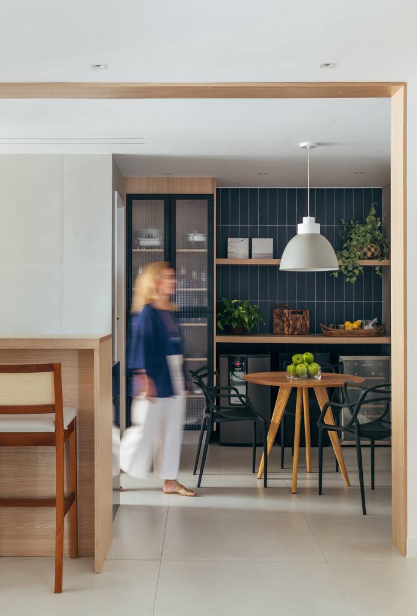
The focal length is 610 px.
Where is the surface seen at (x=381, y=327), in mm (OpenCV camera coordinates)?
(1721, 198, 6109)

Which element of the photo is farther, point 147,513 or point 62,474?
point 147,513

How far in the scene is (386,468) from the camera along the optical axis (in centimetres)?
505

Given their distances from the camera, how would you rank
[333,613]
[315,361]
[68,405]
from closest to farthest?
[333,613] → [68,405] → [315,361]

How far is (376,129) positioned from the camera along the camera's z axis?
14.6ft

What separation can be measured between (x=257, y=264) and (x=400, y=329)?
3.32 meters

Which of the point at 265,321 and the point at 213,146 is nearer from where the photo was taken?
the point at 213,146

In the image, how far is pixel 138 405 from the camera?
4270 millimetres

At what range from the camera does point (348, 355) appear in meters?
6.00

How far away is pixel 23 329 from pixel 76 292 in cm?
56

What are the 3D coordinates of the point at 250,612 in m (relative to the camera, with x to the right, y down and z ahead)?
(0.18, 1.28, 2.59)

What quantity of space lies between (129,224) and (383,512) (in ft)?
11.6

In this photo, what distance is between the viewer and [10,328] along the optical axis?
17.2 feet

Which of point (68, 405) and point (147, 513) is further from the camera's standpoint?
point (147, 513)

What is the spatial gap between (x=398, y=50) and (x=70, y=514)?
9.12ft

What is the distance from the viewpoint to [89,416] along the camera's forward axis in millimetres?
3186

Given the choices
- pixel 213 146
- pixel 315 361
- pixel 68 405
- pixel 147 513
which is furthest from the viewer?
pixel 315 361

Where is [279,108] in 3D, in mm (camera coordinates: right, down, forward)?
(462, -1300, 3990)

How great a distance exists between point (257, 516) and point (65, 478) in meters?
1.30

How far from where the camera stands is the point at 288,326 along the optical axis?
6.43m

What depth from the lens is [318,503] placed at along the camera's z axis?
409cm

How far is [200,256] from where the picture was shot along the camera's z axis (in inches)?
239

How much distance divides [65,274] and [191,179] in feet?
5.48
